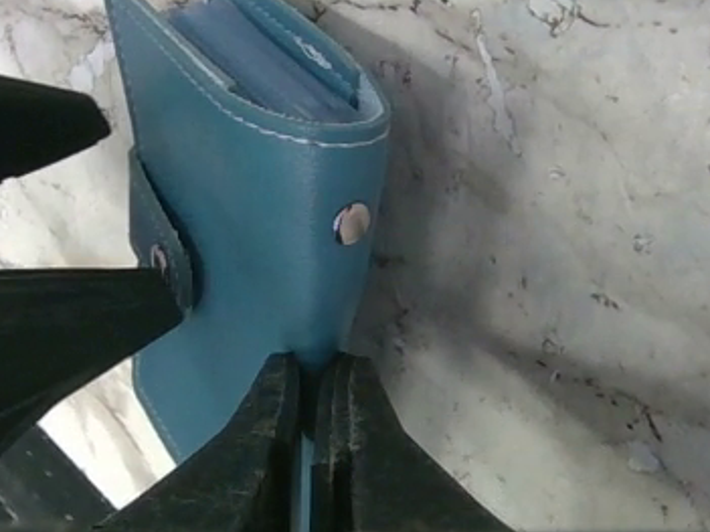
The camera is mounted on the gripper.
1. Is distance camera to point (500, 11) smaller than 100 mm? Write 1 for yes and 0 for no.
0
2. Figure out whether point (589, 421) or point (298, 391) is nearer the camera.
point (298, 391)
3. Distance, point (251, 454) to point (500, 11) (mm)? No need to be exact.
roughly 79 mm
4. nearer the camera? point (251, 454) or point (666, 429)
point (251, 454)
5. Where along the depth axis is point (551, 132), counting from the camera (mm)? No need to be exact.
roughly 136 mm
